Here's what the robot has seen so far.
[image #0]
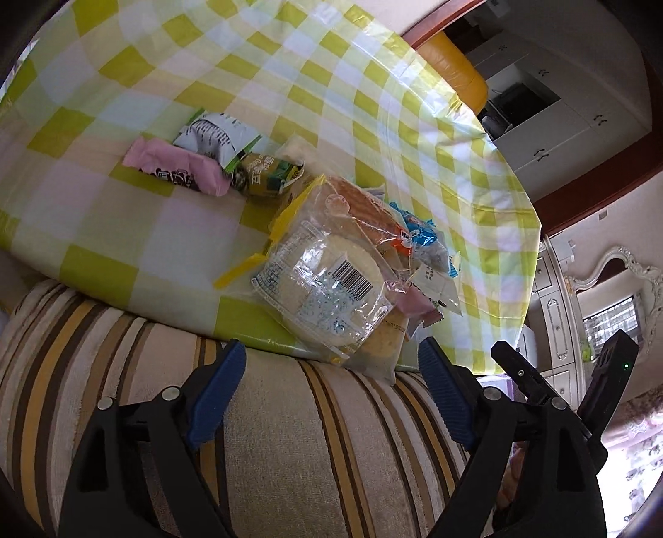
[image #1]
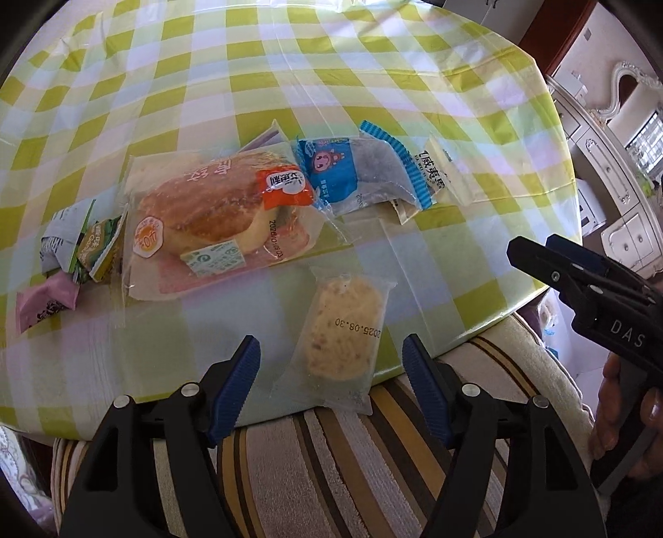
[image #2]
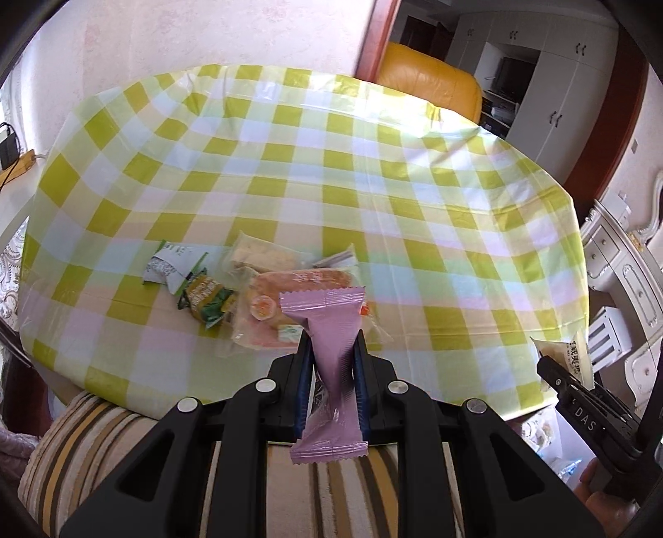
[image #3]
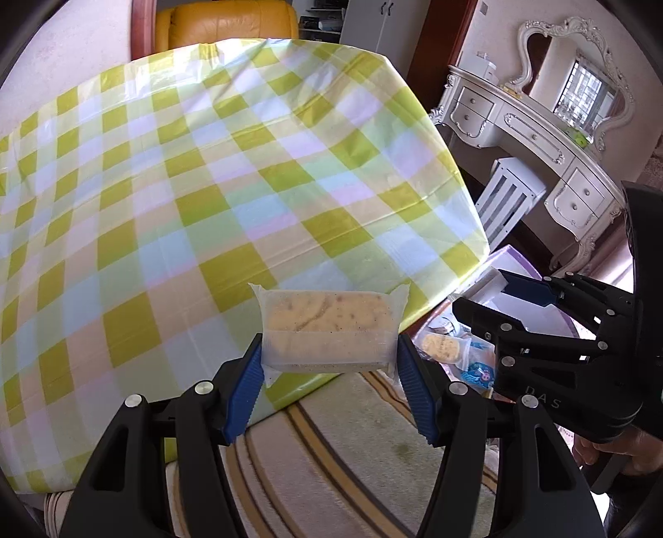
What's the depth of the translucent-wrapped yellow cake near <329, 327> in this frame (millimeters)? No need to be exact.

About 109 mm.

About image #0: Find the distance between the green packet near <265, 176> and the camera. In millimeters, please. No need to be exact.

Maybe 169 mm.

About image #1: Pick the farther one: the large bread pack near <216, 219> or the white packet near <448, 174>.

The white packet, by depth.

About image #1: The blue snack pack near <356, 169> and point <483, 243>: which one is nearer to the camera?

The blue snack pack near <356, 169> is the nearer one.

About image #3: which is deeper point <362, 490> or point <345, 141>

point <345, 141>

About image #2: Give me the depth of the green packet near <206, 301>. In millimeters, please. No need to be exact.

205 mm from the camera.

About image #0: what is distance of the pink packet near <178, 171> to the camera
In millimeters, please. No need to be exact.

That's 144 mm.

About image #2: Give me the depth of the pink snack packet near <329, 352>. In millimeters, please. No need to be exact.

I'd estimate 106 mm.

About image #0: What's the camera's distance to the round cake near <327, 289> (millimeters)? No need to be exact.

Its depth is about 148 mm.

